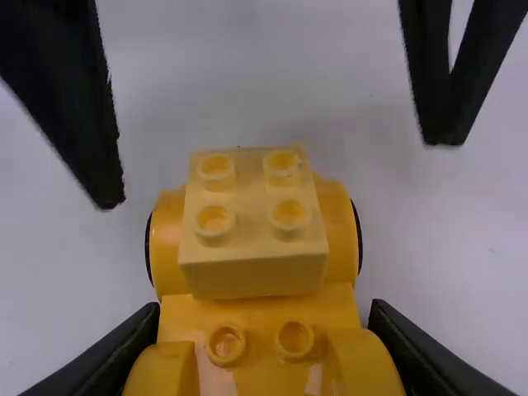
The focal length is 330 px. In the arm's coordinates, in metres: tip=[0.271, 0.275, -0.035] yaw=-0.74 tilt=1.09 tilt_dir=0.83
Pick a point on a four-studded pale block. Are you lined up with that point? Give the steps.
Four-studded pale block: pixel (253, 223)
Where the gripper would land if it went straight down: (267, 320)
Error right in the picture ≈ -0.002 m
Error up in the picture ≈ 0.013 m
Picture right, in the arm's axes = (cos(yaw), sin(yaw)) = (cos(-0.74), sin(-0.74)) = (0.738, -0.674)
Picture up, in the arm's axes = (-sin(yaw), cos(yaw)) = (0.674, 0.738)
Move = error right × picture right + error up × picture up = -0.002 × (0.738, -0.674) + 0.013 × (0.674, 0.738) = (0.007, 0.011) m
Target = tip + move = (0.271, 0.275) + (0.007, 0.011) = (0.278, 0.286) m
Length of the move = √(0.007² + 0.011²) = 0.013 m
Lined up (within 0.02 m)? 0.013 < 0.02, so yes
